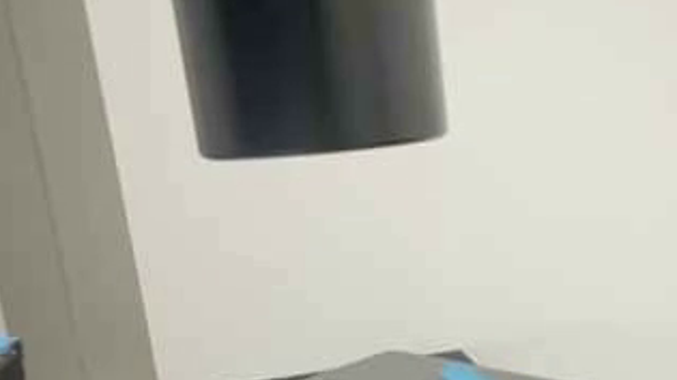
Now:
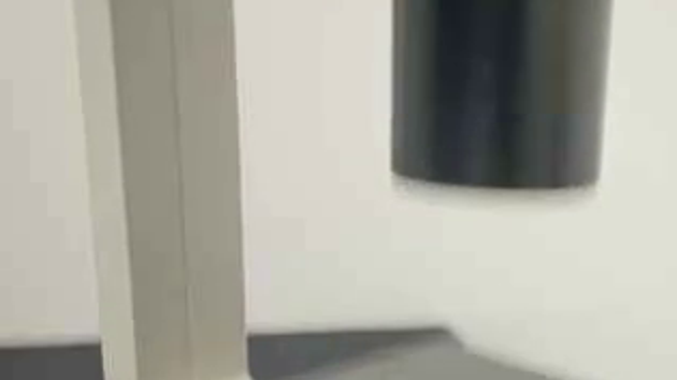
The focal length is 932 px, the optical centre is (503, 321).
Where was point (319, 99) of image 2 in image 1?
hidden
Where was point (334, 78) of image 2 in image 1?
hidden
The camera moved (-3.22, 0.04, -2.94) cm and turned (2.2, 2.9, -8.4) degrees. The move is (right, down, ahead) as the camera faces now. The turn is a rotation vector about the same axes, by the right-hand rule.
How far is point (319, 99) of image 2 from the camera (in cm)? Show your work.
In image 1: hidden, so can't triangulate
Depth ~ 60.1 cm
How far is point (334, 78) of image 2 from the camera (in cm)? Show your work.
In image 1: hidden, so can't triangulate
Depth ~ 59.7 cm
